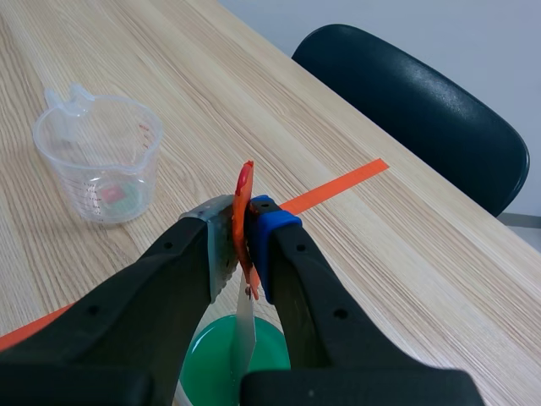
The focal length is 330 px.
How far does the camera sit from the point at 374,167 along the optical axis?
1.467ft

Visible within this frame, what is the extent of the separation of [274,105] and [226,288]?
30.2 centimetres

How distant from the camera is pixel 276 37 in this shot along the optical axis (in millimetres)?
847

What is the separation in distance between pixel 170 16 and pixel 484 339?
0.69 meters

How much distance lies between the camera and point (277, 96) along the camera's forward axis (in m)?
0.51

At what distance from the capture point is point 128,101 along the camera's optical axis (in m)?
0.29

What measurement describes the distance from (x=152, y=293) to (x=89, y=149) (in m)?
0.30

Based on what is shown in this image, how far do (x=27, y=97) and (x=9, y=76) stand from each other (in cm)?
5.0

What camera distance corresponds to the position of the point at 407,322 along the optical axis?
1.001ft

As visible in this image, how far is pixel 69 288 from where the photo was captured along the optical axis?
260 mm

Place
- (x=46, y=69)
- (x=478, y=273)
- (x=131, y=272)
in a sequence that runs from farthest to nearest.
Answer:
(x=46, y=69), (x=478, y=273), (x=131, y=272)

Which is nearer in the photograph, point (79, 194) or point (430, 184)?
point (79, 194)

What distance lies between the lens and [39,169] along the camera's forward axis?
12.87 inches

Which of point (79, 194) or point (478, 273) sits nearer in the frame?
point (79, 194)

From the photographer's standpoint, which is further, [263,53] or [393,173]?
[263,53]

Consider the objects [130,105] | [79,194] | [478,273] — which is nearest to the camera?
[79,194]

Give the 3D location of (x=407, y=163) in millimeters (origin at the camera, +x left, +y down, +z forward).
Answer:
(-187, -53, 469)

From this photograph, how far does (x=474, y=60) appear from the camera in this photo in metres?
0.92

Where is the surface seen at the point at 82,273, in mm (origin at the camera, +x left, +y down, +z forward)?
(159, 59, 269)

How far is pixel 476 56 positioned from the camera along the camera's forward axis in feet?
2.98

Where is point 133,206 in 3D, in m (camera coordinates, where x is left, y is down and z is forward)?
(0.128, 0.005, 0.296)

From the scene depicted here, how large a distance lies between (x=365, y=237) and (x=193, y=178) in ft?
0.65

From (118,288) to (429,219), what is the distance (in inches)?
15.79
